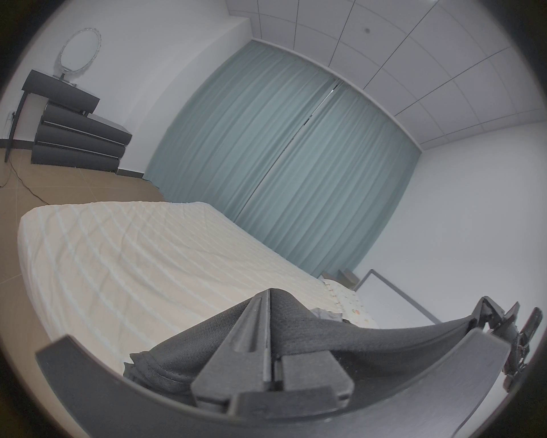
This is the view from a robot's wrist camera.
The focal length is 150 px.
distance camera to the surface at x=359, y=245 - 1.79 m.
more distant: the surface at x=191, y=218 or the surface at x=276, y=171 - The surface at x=276, y=171.
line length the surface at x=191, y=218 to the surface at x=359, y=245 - 1.95 m.
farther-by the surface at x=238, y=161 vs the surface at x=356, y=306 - 0.59 m.
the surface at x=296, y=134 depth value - 1.62 m.
